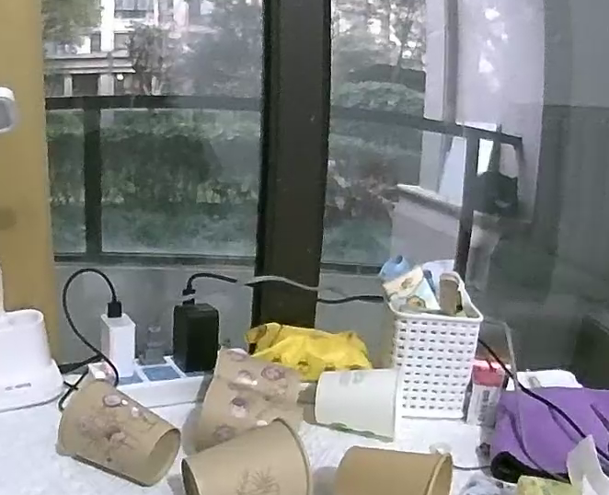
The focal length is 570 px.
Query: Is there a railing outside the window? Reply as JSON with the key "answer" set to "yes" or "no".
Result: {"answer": "yes"}
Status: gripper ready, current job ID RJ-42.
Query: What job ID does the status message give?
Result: RJ-42
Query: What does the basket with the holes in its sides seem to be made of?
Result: It seems to be made of plastic.
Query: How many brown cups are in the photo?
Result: Four brown cups
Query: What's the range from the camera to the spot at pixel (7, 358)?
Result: That's 52.5 cm.
